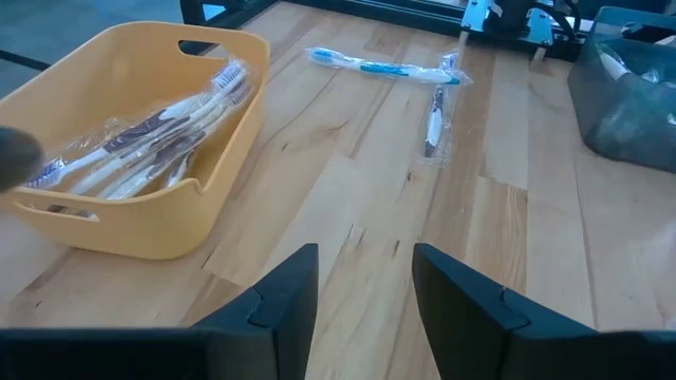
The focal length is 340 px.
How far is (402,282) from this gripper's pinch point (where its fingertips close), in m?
0.140

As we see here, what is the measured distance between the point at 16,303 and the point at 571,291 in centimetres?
36.8

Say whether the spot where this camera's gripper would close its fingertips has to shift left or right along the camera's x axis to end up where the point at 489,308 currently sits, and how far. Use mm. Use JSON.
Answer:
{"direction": "right", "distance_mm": 18}

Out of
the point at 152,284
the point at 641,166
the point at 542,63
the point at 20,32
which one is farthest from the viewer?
the point at 20,32

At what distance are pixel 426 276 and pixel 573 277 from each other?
217 millimetres

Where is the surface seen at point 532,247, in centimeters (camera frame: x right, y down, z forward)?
(14.9, 4.2, 26.3)

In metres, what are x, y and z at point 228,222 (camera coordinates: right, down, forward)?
(-0.086, 0.022, 0.264)

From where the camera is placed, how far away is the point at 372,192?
293 mm

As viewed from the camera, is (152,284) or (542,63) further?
(542,63)

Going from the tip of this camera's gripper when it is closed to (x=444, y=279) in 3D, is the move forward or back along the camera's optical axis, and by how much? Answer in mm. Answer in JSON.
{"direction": "back", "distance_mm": 28}

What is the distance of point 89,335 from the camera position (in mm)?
34

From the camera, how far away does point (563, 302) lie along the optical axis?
234 mm

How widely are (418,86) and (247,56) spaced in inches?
8.20

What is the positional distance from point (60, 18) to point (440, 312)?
320.3 centimetres

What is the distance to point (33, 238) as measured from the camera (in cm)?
24.4

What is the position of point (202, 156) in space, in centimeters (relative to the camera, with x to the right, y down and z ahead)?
(-11.5, -3.1, 28.5)

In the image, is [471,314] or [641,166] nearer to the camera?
[471,314]

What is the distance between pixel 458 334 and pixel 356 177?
0.765ft

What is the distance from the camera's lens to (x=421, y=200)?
0.290 m

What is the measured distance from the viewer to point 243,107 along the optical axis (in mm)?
310

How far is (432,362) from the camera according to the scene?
0.669 ft

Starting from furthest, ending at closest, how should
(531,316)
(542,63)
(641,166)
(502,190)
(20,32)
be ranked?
(20,32) → (542,63) → (641,166) → (502,190) → (531,316)

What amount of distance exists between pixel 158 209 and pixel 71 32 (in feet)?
9.163

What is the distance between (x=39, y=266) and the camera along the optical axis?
23.0cm

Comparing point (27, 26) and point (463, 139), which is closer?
point (463, 139)

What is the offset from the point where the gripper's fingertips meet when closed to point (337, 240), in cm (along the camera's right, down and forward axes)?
(-1.2, 1.6, 14.9)

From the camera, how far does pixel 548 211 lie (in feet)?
0.947
